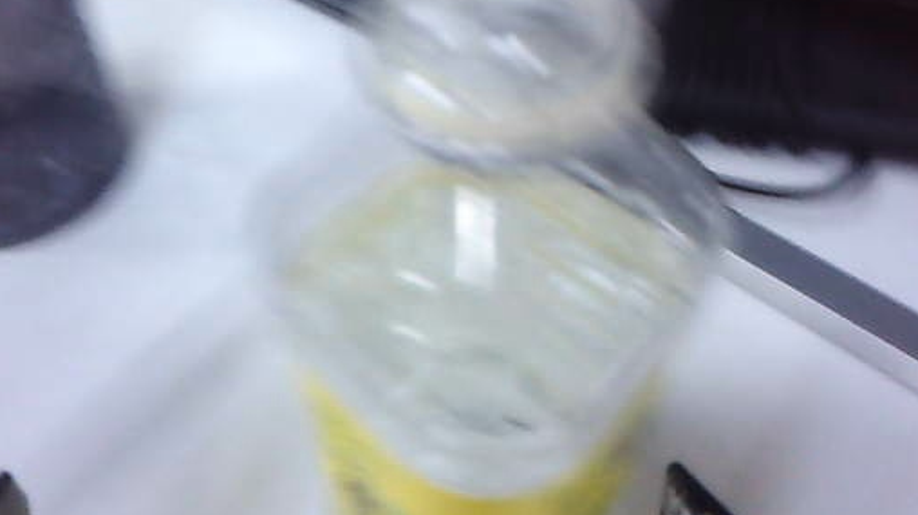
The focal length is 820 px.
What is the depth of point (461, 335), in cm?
24.9
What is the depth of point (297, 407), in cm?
23.3
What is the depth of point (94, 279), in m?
0.266
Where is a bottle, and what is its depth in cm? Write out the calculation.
Pixel: (494, 261)
Opposite edges: (323, 175), (691, 300)
Size in the image = √((691 - 323)² + (300 - 175)²) = 389 px
True size ≈ 13.1 cm
Distance = focal length · true size / size in the image = 820 · 13.1 / 389 = 27.6 cm
